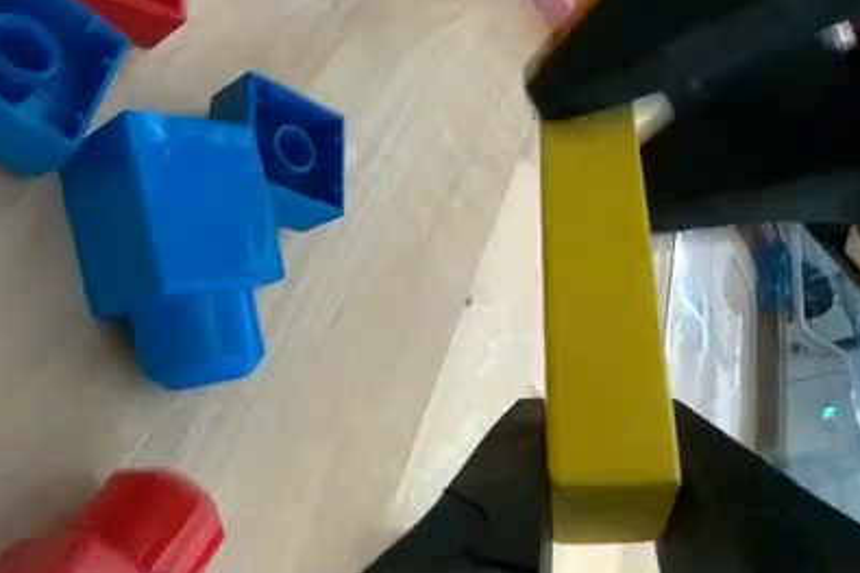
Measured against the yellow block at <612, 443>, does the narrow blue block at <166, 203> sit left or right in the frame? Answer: left
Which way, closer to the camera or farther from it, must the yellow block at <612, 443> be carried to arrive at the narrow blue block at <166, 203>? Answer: farther
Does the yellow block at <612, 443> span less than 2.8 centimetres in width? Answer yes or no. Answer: yes
